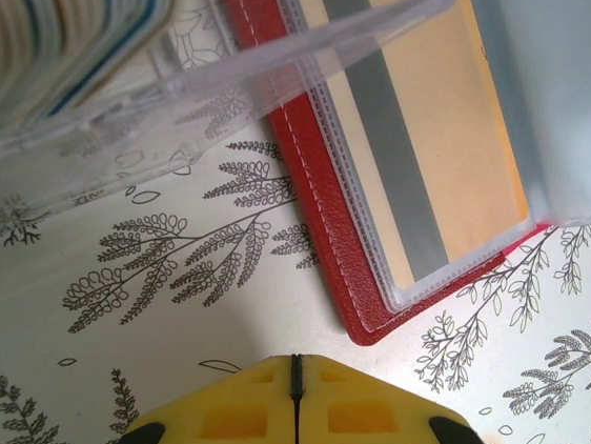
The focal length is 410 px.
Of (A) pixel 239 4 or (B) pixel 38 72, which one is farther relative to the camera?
(A) pixel 239 4

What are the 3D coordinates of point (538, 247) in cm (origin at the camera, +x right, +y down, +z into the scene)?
(8.5, 0.9, 14.3)

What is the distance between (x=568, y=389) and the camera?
5.86 inches

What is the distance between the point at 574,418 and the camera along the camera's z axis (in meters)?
0.150

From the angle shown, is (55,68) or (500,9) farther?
(500,9)

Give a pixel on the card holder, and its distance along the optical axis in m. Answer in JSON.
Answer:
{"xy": [301, 182], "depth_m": 0.102}

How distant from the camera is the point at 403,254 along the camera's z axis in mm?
110

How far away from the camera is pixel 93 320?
0.089 meters

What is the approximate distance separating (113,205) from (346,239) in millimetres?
56

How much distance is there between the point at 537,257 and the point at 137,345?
0.432 feet

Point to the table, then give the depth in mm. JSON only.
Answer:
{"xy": [55, 320], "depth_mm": 86}

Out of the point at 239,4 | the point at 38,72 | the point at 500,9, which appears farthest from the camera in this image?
the point at 500,9

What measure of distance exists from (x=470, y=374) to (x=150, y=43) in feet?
0.432

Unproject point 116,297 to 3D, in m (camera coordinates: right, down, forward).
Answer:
(-0.040, 0.017, 0.091)

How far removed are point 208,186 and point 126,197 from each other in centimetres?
1.9

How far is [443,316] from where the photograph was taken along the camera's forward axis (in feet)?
0.416

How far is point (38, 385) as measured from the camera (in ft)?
0.279

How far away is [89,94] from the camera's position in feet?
0.267

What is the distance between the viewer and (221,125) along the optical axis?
3.77 inches

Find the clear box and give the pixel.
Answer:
[212, 77]

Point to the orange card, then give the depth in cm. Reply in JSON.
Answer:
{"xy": [443, 129], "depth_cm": 11.5}
